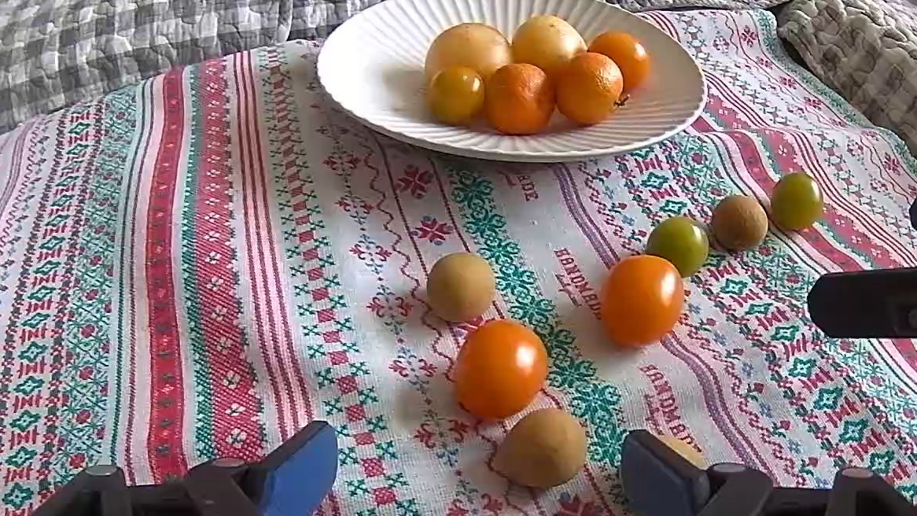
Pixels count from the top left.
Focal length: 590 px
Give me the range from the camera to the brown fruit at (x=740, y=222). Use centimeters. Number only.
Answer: 25.3
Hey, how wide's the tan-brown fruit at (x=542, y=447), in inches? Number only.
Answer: 1.0
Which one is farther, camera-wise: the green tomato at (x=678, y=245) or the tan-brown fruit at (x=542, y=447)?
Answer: green tomato
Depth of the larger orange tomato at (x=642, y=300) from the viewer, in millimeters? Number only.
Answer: 211
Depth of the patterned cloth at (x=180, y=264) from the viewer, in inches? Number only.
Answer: 9.0
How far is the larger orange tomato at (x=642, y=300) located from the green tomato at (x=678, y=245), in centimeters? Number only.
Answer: 4.2
